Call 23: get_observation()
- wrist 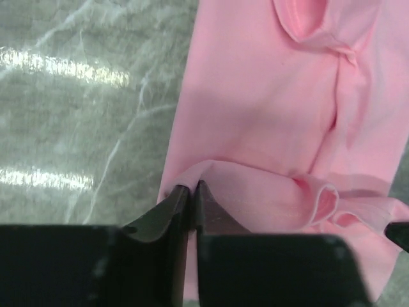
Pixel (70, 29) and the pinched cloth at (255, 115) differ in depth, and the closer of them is pixel (70, 29).
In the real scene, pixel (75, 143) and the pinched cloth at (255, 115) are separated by 129 mm, point to point.
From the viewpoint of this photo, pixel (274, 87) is 186 mm away.
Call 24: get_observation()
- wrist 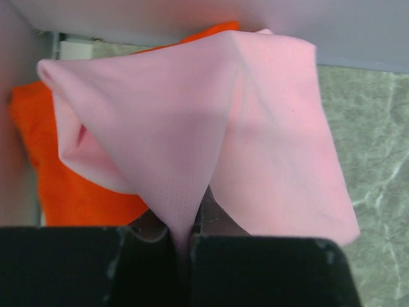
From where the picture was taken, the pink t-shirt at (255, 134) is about 201 mm away.
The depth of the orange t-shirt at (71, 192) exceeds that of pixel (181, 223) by 130 mm.
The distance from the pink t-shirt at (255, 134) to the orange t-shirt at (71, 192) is 164 mm.
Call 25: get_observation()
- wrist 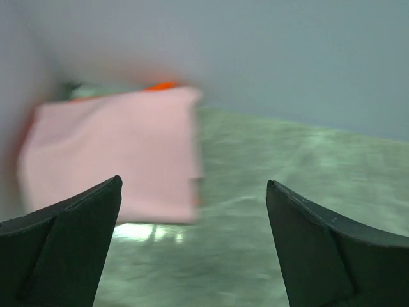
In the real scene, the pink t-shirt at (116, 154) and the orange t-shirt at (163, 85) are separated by 146 mm, point to point.
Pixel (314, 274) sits 86 mm from the camera.
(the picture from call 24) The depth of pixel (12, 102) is 211 mm.
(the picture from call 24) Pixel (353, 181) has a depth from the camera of 280 mm.
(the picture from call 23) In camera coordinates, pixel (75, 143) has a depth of 167 mm.
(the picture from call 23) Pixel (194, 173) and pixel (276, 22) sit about 121 mm from each other.
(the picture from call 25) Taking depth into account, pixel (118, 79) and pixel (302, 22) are 297 mm apart.
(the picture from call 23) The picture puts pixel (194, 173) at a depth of 170 mm.
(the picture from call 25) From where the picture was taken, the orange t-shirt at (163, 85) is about 420 mm away.
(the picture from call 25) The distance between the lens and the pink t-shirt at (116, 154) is 351 mm.
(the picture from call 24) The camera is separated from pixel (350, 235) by 223 mm.
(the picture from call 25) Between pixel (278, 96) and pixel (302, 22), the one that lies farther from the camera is pixel (278, 96).
